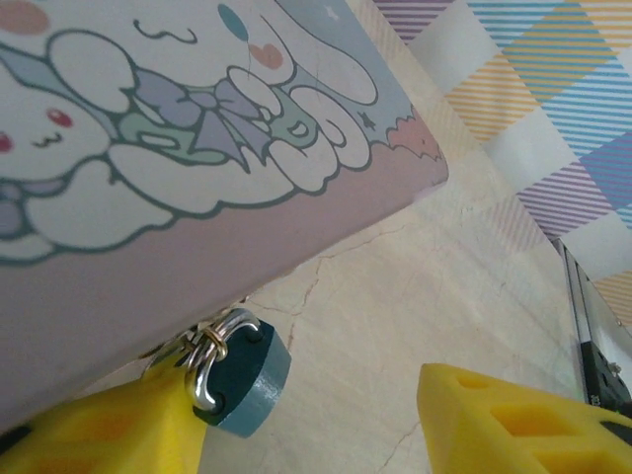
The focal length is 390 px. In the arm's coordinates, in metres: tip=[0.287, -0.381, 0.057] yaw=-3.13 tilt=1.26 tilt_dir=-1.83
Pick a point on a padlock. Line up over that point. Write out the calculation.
Padlock: at (235, 384)
Where the gripper would land: (231, 419)
Error right in the picture ≈ -0.019 m
Error up in the picture ≈ -0.003 m
Picture right, in the arm's axes = (cos(yaw), sin(yaw)) = (cos(-3.13), sin(-3.13)) = (-1.000, -0.012)
Picture up, in the arm's axes = (-sin(yaw), cos(yaw)) = (0.012, -1.000)
Move = error right × picture right + error up × picture up = -0.019 × (-1.000, -0.012) + (-0.003) × (0.012, -1.000) = (0.019, 0.003) m
Goal = tip + move = (0.287, -0.381) + (0.019, 0.003) = (0.306, -0.378) m
Length of the move = √(0.019² + 0.003²) = 0.019 m
Lined up before the move (within 0.02 m)? 0.019 < 0.02, so yes
